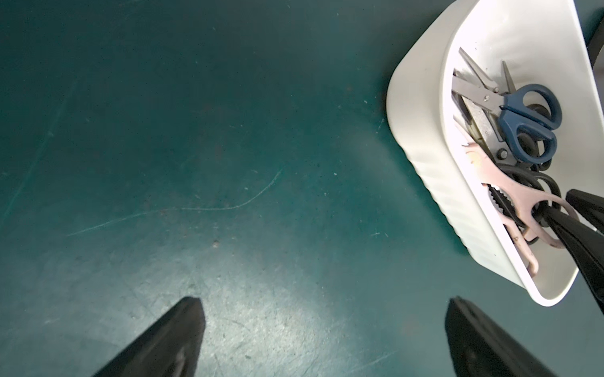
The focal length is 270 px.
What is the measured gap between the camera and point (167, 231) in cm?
15.4

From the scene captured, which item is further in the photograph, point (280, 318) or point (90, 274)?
point (280, 318)

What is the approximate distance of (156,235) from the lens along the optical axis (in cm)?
15.2

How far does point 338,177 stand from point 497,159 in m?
0.141

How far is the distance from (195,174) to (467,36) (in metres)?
0.227

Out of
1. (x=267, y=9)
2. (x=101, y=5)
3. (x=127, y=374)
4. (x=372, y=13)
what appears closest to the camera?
(x=127, y=374)

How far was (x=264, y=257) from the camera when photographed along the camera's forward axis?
0.177m

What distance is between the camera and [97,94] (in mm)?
132

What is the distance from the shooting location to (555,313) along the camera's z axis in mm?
350

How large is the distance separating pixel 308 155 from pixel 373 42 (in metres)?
0.093

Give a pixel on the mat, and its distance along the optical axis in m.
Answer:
(195, 96), 0.148 m

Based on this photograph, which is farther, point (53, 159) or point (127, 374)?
point (53, 159)

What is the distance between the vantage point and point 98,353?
151mm

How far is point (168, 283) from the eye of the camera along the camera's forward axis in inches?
6.23

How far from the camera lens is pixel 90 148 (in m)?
0.135

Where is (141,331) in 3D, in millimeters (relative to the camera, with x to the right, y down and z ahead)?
(-84, 70, 157)

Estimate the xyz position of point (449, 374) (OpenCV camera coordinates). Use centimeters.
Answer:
(14.9, 17.3, 27.2)

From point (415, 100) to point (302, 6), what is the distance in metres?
0.090
